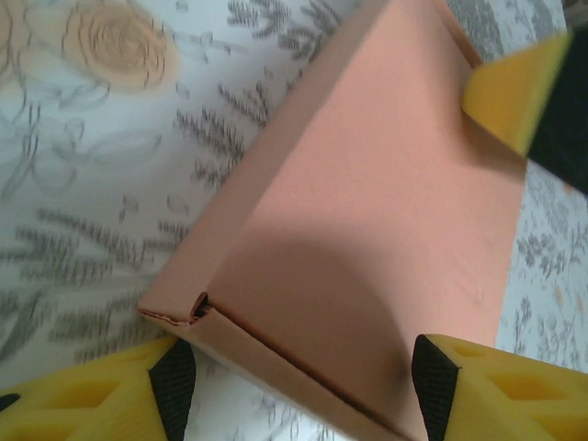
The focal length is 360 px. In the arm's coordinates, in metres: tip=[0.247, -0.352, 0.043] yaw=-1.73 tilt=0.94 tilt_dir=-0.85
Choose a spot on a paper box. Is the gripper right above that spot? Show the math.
Paper box: pixel (358, 234)
Spot straight below the gripper: (304, 351)
Offset right in the picture: about 0.011 m
Offset up in the picture: about 0.031 m
Picture right, in the arm's axes = (cos(yaw), sin(yaw)) = (cos(-1.73), sin(-1.73)) = (-0.159, -0.987)
Picture up, in the arm's axes = (-sin(yaw), cos(yaw)) = (0.987, -0.159)
Move = offset right * picture right + offset up * picture up = 0.011 * (-0.159, -0.987) + 0.031 * (0.987, -0.159) = (0.029, -0.016) m
Target = tip + move = (0.247, -0.352) + (0.029, -0.016) = (0.276, -0.368) m
Length of the move = sqrt(0.029^2 + (-0.016)^2) = 0.033 m
Lined up (within 0.02 m)? 0.033 >= 0.02, so no
